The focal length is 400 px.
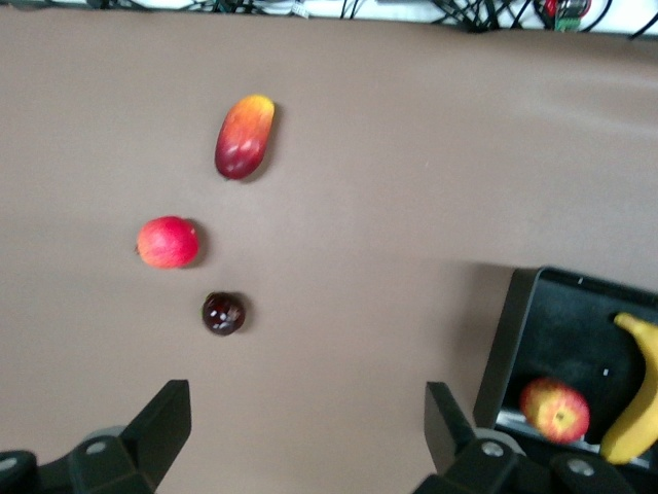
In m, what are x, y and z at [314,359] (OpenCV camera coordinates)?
(-0.027, 0.158, 0.580)

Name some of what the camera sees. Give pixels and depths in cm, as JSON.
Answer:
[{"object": "box", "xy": [511, 350], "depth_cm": 46.4}]

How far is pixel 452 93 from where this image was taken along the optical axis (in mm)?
542

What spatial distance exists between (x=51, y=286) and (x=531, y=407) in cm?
71.9

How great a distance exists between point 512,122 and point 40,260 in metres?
0.737

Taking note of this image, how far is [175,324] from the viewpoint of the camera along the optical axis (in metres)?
0.604

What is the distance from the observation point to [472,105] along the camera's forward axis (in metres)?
0.540

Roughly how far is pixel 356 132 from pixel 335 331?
11.22 inches

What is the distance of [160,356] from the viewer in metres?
0.610

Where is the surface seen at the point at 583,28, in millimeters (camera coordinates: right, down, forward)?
(327, -290, 514)

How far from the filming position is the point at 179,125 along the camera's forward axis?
590mm

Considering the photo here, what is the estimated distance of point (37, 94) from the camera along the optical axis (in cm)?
61.6

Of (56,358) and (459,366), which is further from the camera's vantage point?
(56,358)

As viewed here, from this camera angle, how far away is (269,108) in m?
0.539

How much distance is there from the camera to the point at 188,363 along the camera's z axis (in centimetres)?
60.4

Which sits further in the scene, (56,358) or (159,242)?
(56,358)

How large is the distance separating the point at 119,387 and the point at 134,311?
4.90 inches

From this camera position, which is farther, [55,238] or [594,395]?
[55,238]
